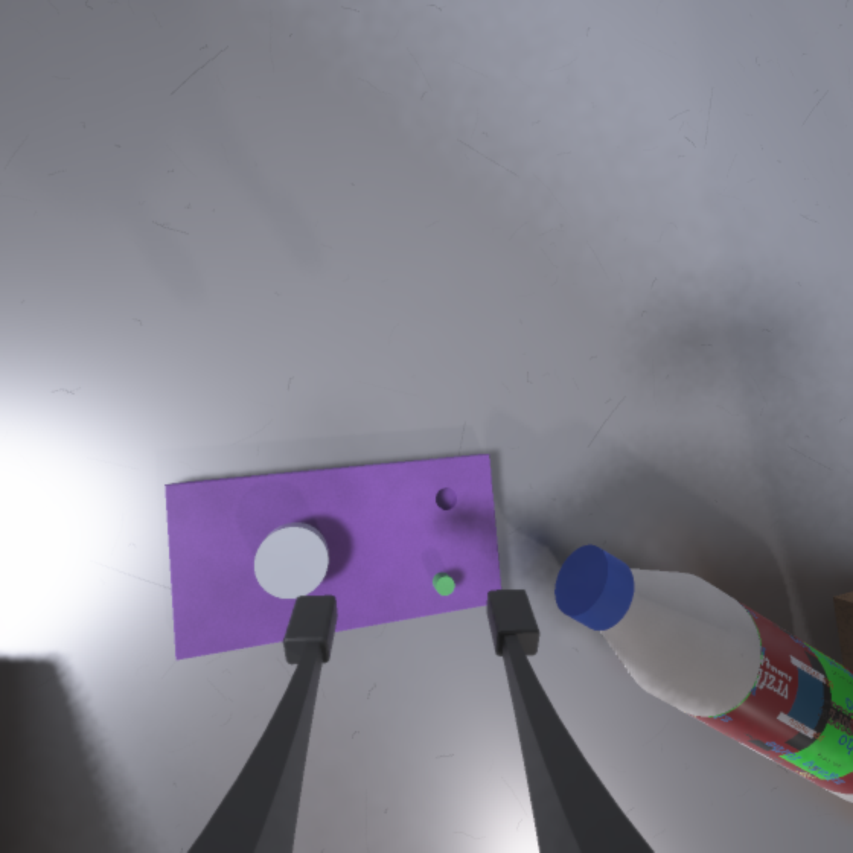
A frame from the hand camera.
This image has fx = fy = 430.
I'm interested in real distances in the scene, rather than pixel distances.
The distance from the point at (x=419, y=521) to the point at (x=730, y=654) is 12.4 centimeters.
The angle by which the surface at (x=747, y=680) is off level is 4°.
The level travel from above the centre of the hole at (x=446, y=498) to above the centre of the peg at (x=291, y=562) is 6.5 centimeters.
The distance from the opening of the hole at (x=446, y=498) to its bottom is 0.5 centimeters.
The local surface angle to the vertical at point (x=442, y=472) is 90°.
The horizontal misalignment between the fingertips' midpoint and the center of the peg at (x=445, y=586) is 2.7 centimeters.
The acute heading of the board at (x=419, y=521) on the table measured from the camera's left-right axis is 5°.
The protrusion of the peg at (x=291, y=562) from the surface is 1.0 centimeters.
